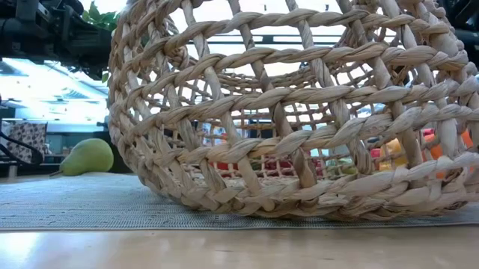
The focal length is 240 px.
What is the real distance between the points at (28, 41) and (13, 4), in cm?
7.1
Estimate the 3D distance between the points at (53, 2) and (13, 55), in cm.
11.0
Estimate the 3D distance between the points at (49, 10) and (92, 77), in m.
0.115
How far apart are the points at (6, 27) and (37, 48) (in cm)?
4.3
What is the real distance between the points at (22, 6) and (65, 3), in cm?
10.1
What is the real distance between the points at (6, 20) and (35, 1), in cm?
10.5
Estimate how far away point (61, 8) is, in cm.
36.3
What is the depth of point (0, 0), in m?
0.347
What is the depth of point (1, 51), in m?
0.347
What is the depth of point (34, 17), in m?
0.280
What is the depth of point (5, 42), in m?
0.339
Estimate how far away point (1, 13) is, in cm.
36.1
